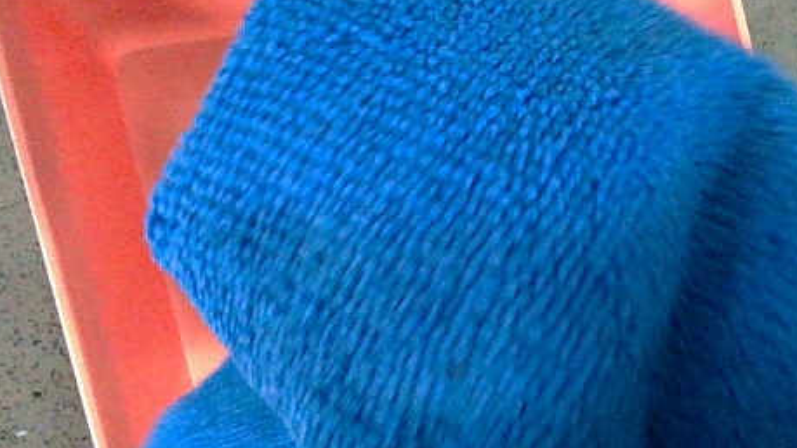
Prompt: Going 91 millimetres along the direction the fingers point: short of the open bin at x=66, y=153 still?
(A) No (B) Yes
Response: B

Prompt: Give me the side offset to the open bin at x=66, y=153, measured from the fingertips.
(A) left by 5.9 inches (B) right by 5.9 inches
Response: A

